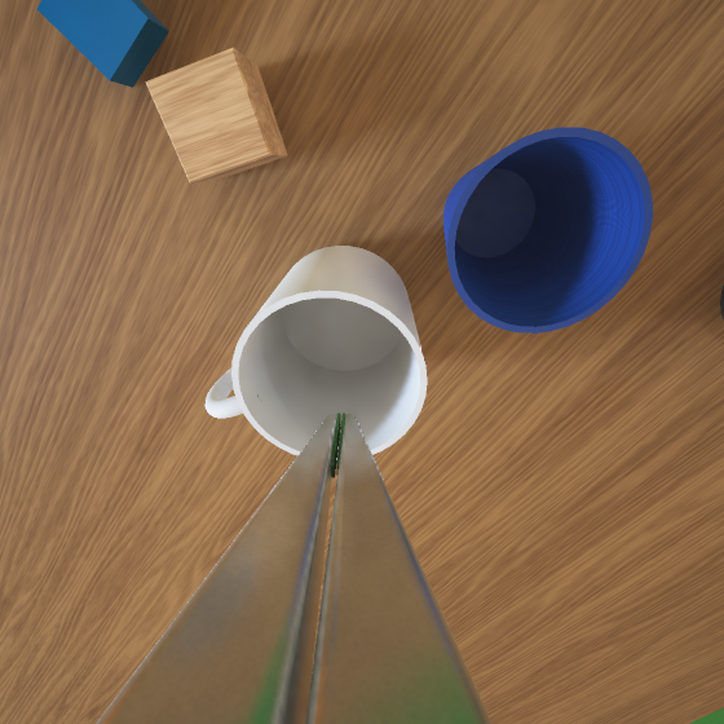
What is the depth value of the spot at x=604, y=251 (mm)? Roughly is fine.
176

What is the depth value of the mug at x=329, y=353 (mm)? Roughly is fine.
275

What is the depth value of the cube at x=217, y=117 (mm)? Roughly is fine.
182

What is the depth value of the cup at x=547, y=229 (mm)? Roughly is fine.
219

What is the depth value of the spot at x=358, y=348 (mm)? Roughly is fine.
273

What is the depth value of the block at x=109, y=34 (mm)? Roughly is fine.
187

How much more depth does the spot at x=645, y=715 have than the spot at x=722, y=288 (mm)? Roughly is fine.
224

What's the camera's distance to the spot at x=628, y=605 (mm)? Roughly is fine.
389

